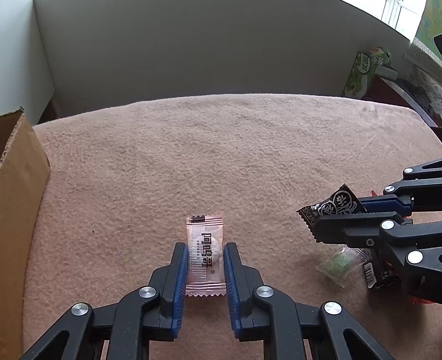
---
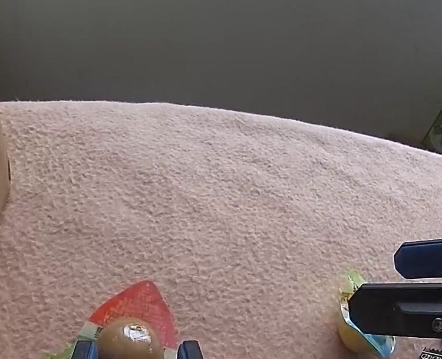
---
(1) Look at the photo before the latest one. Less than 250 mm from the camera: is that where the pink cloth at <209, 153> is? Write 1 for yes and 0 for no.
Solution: 1
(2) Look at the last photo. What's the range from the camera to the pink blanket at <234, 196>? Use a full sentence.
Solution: The pink blanket at <234, 196> appears at a camera distance of 200 mm.
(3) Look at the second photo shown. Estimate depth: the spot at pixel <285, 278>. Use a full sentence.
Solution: The spot at pixel <285, 278> has a depth from the camera of 169 mm.
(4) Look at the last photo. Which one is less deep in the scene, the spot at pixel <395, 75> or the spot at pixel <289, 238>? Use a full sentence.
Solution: Measured from the camera, the closer of the spot at pixel <395, 75> and the spot at pixel <289, 238> is the spot at pixel <289, 238>.
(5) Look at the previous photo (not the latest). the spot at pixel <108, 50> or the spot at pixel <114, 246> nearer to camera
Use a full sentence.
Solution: Of the two, the spot at pixel <108, 50> and the spot at pixel <114, 246>, the one nearest the camera is the spot at pixel <114, 246>.
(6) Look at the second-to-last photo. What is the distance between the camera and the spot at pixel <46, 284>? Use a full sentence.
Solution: Looking through the camera, the spot at pixel <46, 284> is about 99 mm away.
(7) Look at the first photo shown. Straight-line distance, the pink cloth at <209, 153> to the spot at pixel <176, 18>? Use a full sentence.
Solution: The pink cloth at <209, 153> and the spot at pixel <176, 18> sit about 518 mm from each other.
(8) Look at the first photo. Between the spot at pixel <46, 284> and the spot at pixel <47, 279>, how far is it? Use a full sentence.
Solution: The 3D distance between the spot at pixel <47, 279> and the spot at pixel <46, 284> comes to 4 mm.
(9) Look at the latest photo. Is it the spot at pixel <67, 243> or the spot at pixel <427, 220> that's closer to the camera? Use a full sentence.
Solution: Out of the spot at pixel <67, 243> and the spot at pixel <427, 220>, closest to the camera is the spot at pixel <67, 243>.
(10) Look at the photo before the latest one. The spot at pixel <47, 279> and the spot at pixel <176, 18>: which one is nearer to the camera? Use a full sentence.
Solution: Of the spot at pixel <47, 279> and the spot at pixel <176, 18>, the lower depth value goes to the spot at pixel <47, 279>.
